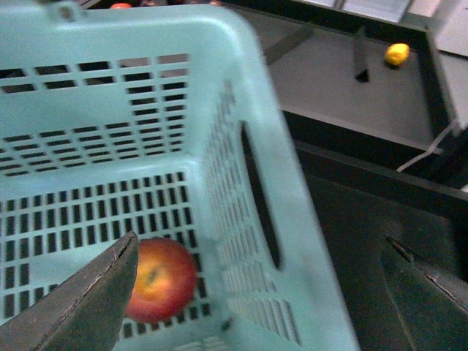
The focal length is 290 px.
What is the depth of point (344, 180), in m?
0.667
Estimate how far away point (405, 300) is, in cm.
8.6
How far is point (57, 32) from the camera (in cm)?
19.1
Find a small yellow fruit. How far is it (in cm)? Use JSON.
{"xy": [396, 53], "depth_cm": 97.8}
